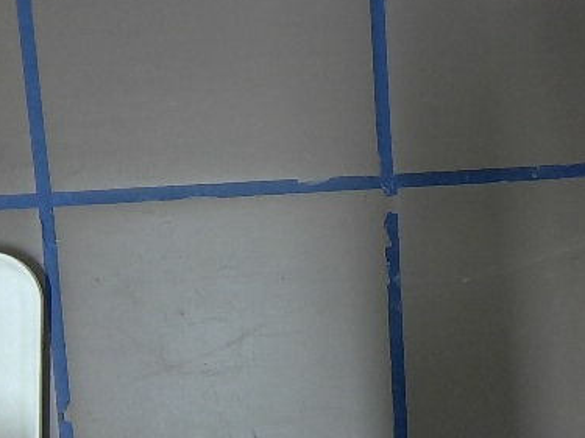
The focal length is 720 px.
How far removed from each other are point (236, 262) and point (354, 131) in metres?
0.124

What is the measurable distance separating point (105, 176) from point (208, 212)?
2.94 inches

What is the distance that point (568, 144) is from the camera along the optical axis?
49.8 cm

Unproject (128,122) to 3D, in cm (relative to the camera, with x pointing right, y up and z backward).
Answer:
(-11.2, 6.6, -50.9)

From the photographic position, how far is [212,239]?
0.513 metres

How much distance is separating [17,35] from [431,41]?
28.1 centimetres

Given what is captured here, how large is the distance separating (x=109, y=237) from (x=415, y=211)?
215 mm

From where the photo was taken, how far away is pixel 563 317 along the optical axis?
1.663ft

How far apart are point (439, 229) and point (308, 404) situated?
0.157m

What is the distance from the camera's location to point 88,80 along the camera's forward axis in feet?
1.667

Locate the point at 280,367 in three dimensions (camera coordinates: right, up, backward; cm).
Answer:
(-0.9, -10.6, -51.8)

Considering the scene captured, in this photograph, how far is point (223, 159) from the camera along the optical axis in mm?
508

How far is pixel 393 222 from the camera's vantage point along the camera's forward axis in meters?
0.507

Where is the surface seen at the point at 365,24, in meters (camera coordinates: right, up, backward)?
(0.050, 0.133, -0.497)

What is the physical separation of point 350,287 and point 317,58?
0.161 meters

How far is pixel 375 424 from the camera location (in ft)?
1.700

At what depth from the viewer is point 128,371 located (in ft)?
1.715

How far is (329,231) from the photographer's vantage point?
50.9 centimetres
